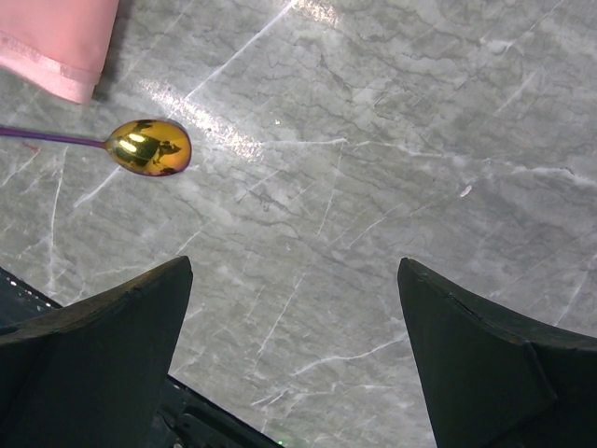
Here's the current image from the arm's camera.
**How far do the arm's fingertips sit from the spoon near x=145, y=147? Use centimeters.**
15.9 cm.

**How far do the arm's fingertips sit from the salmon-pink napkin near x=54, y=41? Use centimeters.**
21.4 cm.

